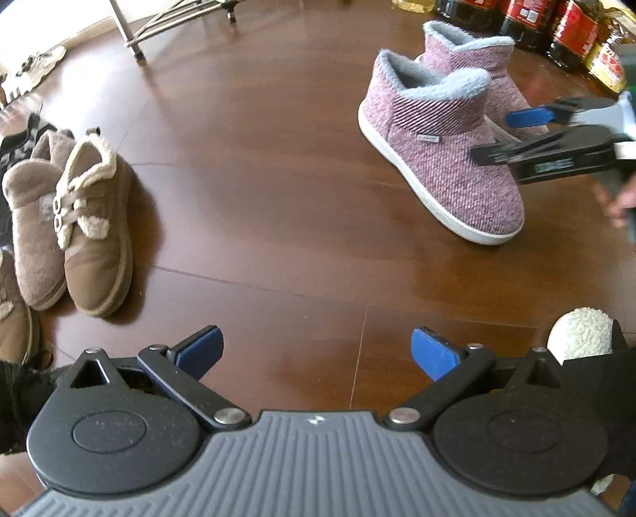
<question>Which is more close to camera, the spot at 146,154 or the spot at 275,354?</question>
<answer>The spot at 275,354.</answer>
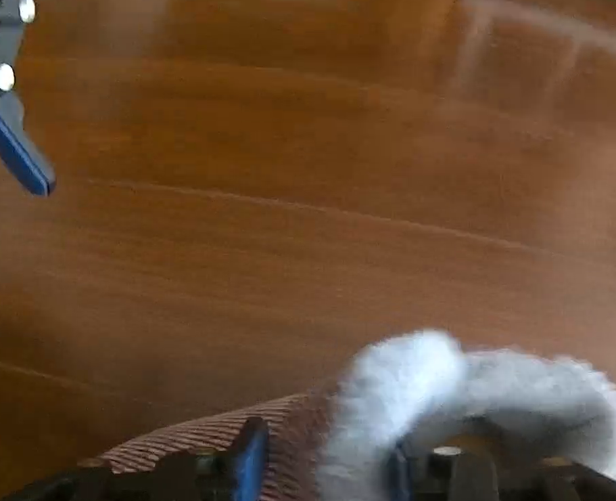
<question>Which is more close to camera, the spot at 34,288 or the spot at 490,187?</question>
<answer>The spot at 34,288.</answer>
